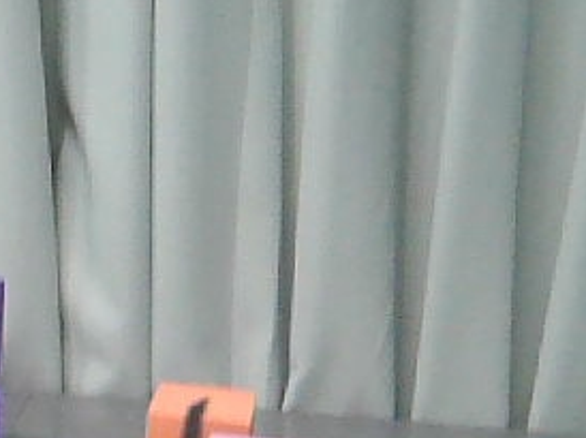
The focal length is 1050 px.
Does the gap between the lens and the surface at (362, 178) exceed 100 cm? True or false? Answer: false
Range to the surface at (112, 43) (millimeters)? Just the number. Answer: 772
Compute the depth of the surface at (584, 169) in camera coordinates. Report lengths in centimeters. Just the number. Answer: 79.9
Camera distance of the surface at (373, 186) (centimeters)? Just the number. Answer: 79.6
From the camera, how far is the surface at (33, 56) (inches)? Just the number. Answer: 30.4
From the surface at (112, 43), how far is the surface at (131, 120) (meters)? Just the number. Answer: 0.058
